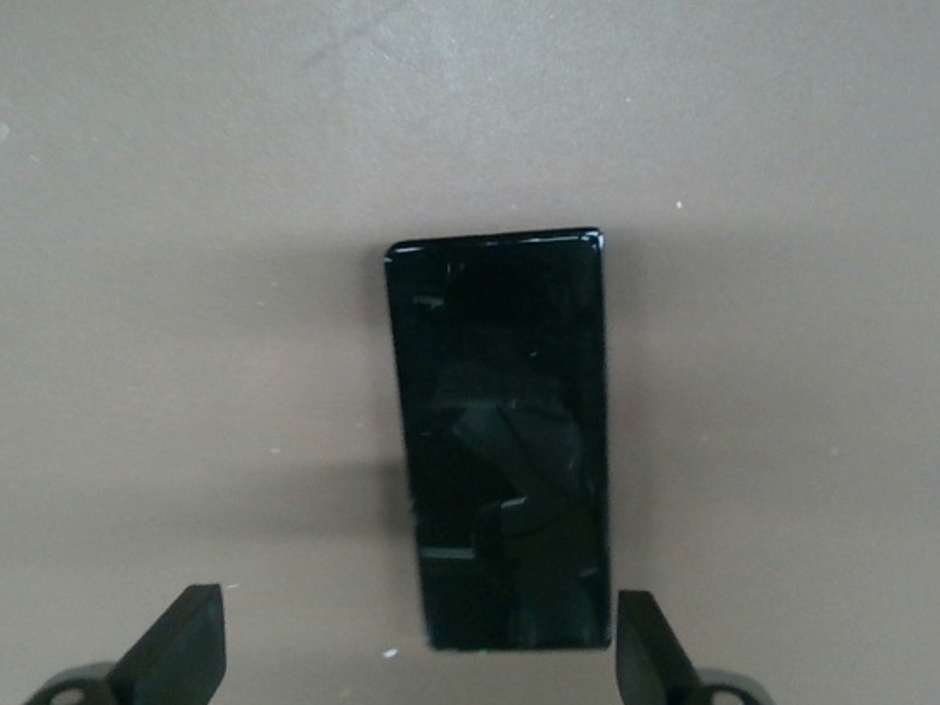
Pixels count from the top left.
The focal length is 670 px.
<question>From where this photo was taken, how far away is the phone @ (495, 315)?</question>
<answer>around 219 mm</answer>
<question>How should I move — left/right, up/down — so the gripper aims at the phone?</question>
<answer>right by 19 mm, up by 68 mm</answer>
